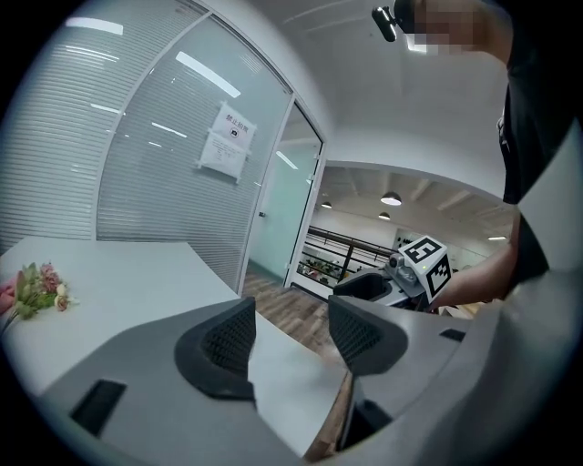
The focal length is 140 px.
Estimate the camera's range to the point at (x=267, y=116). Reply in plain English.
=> The scene depth at the point at (x=267, y=116) is 3.1 feet.
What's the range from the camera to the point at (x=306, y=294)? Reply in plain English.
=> The range from the camera to the point at (x=306, y=294) is 6.6 feet.
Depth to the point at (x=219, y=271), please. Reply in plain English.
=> The point at (x=219, y=271) appears at a camera distance of 3.4 feet.
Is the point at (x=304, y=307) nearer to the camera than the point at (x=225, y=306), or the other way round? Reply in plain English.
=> In the comparison between the point at (x=225, y=306) and the point at (x=304, y=307), the closer to the camera is the point at (x=225, y=306).
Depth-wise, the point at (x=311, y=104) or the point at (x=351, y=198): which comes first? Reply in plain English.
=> In this photo, of the point at (x=311, y=104) and the point at (x=351, y=198), the one closer to the camera is the point at (x=311, y=104).
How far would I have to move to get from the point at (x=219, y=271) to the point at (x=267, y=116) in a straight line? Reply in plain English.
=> From the point at (x=219, y=271) to the point at (x=267, y=116) it is 4.5 feet.
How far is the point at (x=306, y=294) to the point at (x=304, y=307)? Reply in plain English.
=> Between the point at (x=306, y=294) and the point at (x=304, y=307), the distance is 1.1 feet.
